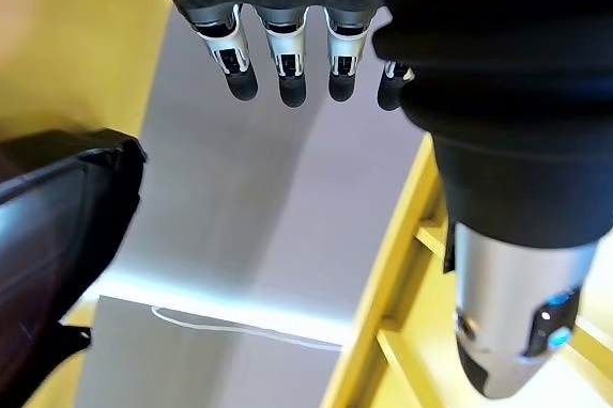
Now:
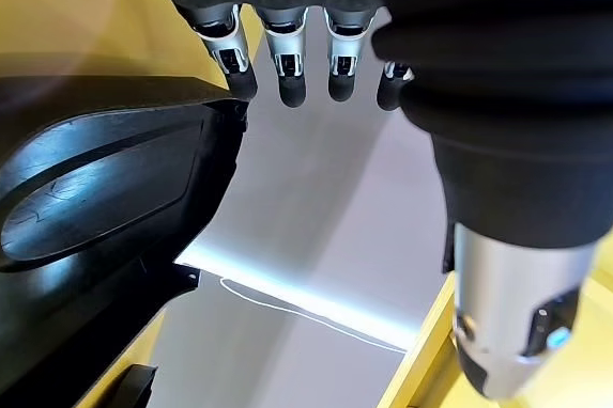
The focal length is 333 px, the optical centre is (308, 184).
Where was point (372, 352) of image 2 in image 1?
[319, 355]
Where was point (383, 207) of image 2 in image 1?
[315, 213]
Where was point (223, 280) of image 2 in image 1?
[155, 309]
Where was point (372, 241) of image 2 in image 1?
[308, 248]
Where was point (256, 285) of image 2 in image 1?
[193, 308]
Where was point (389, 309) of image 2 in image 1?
[331, 310]
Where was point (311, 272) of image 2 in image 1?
[251, 286]
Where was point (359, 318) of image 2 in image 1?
[303, 324]
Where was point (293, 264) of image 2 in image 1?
[231, 281]
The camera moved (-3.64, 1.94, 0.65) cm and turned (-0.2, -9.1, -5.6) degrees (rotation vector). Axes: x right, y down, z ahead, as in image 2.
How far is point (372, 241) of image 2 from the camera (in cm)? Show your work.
Same point in image 1: (308, 248)
Lens distortion: small
Corrected for the turn = (308, 248) rotated by (0.2, 9.1, 5.6) degrees = (355, 250)
Shift in x = 355 - 372 = -17 px
Pixels from centre = 355 - 308 = 47 px
Depth = (focal length * move right - pixels from centre * move ahead) / shift = (333 * (-3.64) - 47 * 0.65) / (-17) = (-1212.12 - 30.55) / (-17) = -1242.67 / (-17) = 73.1 cm
